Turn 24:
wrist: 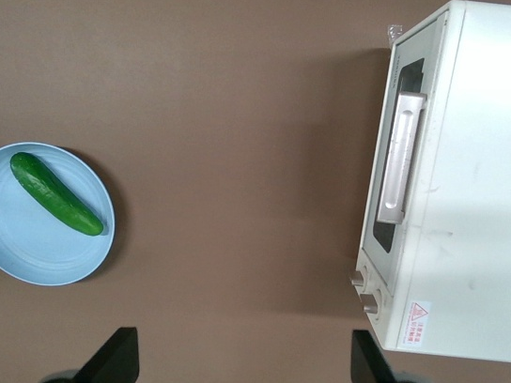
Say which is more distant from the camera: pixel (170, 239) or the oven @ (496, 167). Pixel (170, 239).
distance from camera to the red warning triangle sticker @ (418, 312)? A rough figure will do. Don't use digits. Thirty-seven centimetres.
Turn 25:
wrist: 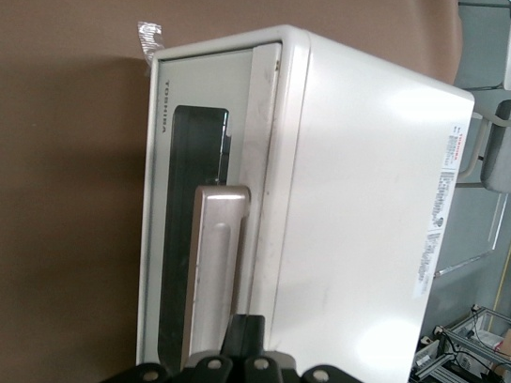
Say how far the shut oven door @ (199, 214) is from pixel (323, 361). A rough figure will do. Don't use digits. Fourteen centimetres.
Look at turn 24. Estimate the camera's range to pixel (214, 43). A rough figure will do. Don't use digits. Fifty-three centimetres.
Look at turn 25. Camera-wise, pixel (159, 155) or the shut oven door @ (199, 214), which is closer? The shut oven door @ (199, 214).
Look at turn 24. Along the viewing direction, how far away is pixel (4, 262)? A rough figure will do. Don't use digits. Fifty-nine centimetres.
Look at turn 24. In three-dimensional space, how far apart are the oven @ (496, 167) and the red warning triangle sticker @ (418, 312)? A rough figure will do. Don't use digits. Seventeen centimetres.
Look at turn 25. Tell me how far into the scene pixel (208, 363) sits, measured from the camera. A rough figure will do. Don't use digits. Eleven centimetres.
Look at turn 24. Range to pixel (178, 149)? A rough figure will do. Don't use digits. Fifty-six centimetres.
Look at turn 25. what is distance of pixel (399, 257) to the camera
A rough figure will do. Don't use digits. Twenty-seven centimetres.
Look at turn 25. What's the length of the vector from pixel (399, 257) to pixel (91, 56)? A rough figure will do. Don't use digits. Thirty centimetres.
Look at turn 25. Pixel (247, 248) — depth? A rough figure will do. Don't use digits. Nineteen centimetres.
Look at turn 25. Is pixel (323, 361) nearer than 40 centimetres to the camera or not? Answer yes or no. Yes.
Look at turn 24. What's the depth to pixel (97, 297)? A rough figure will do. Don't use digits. Sixty-two centimetres.
